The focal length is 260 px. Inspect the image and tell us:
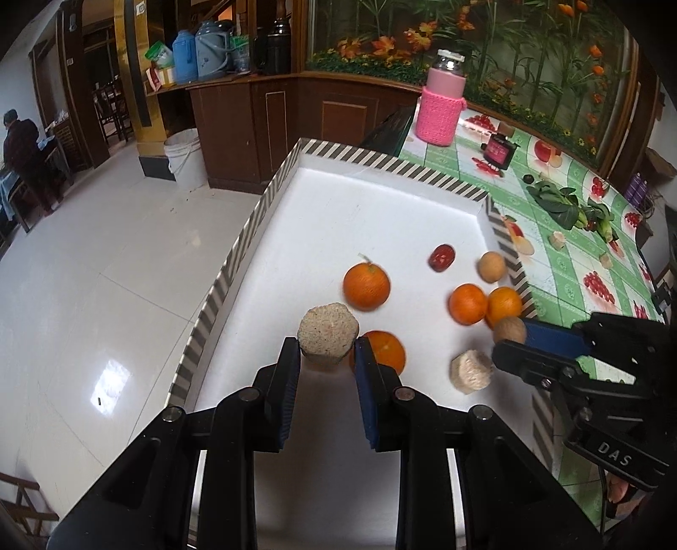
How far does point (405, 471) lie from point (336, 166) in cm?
27.0

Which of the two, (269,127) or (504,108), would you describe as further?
(269,127)

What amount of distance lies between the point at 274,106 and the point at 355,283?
1.337 metres

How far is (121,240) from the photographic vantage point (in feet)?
4.066

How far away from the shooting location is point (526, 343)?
0.124 m

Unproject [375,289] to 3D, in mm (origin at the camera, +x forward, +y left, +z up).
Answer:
(159, -30, -7)

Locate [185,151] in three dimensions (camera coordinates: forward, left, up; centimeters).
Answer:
(134.3, 89.1, 80.1)

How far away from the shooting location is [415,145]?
392mm

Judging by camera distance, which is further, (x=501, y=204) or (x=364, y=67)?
(x=364, y=67)

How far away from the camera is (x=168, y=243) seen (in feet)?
4.051

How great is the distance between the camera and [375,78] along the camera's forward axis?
3.099 ft

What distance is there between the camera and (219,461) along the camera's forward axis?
0.049 metres

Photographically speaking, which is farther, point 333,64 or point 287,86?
point 287,86

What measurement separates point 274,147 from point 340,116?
0.408 m

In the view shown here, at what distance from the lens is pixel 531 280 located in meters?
0.219

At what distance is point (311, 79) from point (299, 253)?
1.271 metres

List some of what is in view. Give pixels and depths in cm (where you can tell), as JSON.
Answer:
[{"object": "white bucket", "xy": [186, 156], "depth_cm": 136.6}, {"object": "white tray", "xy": [338, 199], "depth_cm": 24.6}, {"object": "red date", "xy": [441, 257], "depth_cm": 20.0}, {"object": "green tablecloth", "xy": [562, 271]}, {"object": "small dark jar", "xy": [499, 150], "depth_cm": 36.5}, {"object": "pink knitted bottle", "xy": [439, 100], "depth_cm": 33.7}]

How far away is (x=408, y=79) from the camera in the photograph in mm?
927
